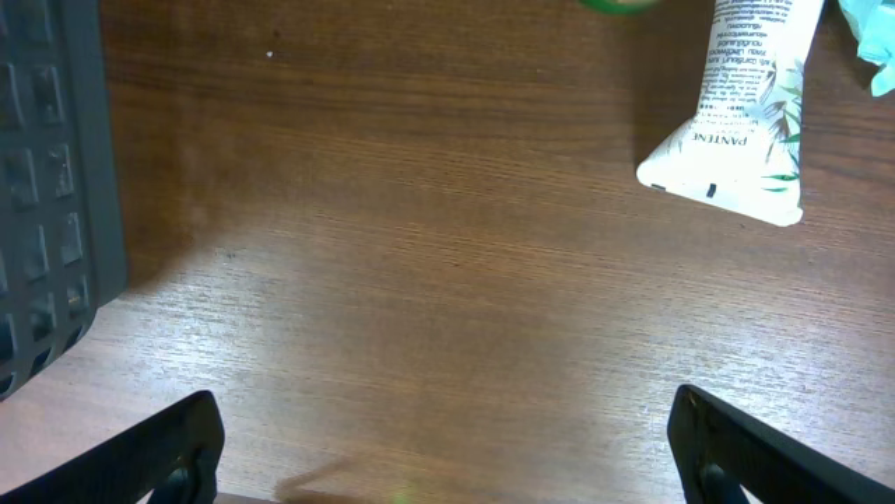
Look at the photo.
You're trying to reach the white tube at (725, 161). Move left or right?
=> Hmm, right.
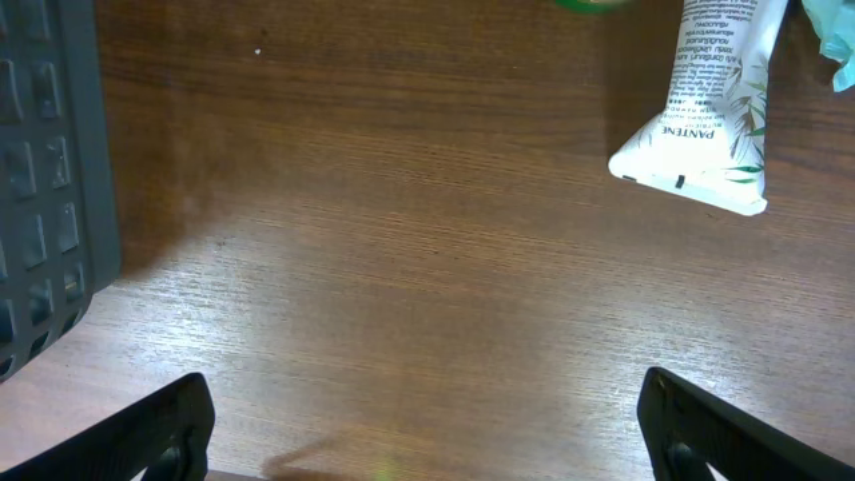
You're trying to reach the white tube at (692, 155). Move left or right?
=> Hmm, right.
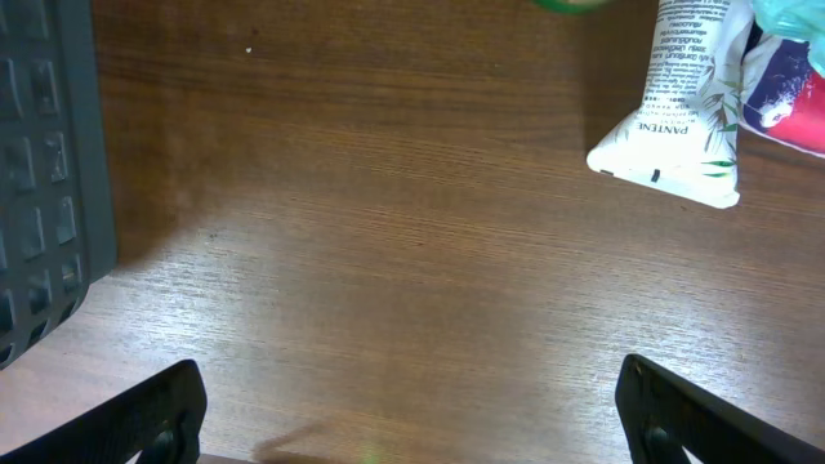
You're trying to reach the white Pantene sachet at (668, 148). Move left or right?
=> Hmm, right.
